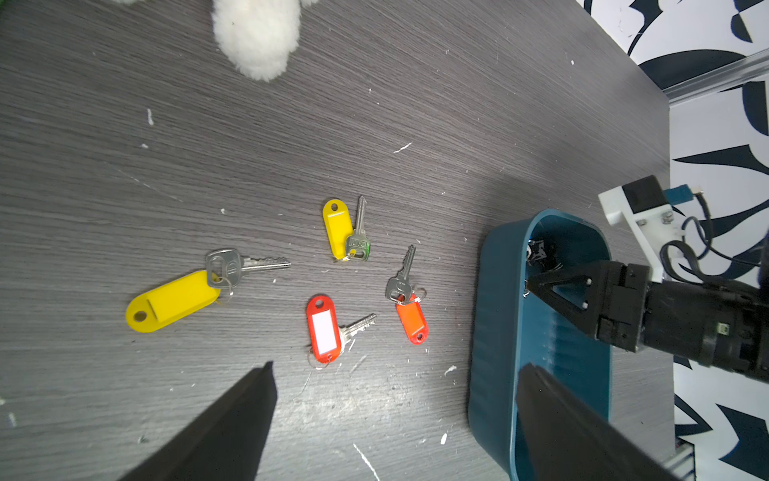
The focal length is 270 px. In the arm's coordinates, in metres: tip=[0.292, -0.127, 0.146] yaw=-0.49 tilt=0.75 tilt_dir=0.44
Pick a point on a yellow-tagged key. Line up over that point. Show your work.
Yellow-tagged key: pixel (161, 306)
Spot straight below the gripper: (308, 320)
Offset right in the image ≈ -0.090 m
Offset up in the image ≈ 0.016 m
Image right, in the arm's axes = (cos(yaw), sin(yaw)) = (cos(-0.49), sin(-0.49)) = (0.882, -0.471)
Image up, in the arm's axes = (-sin(yaw), cos(yaw)) = (0.471, 0.882)
Move = offset right × image right + offset up × image up = -0.090 × (0.882, -0.471) + 0.016 × (0.471, 0.882) = (-0.072, 0.057) m
Target = tip + move = (0.292, -0.127) + (-0.072, 0.057) = (0.220, -0.070) m
Length of the move = √((-0.072)² + 0.057²) = 0.092 m
Already lined up (within 0.02 m)? 0.092 ≥ 0.02, so no
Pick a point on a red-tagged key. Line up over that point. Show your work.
Red-tagged key: pixel (409, 313)
Spot straight below the gripper: (308, 320)
Offset right in the image ≈ 0.093 m
Offset up in the image ≈ -0.002 m
Image right, in the arm's axes = (cos(yaw), sin(yaw)) = (cos(-0.49), sin(-0.49)) = (0.882, -0.471)
Image up, in the arm's axes = (-sin(yaw), cos(yaw)) = (0.471, 0.882)
Move = offset right × image right + offset up × image up = 0.093 × (0.882, -0.471) + (-0.002) × (0.471, 0.882) = (0.081, -0.046) m
Target = tip + move = (0.292, -0.127) + (0.081, -0.046) = (0.373, -0.173) m
Length of the move = √(0.081² + (-0.046)²) = 0.093 m
Already lined up (within 0.02 m)? 0.093 ≥ 0.02, so no
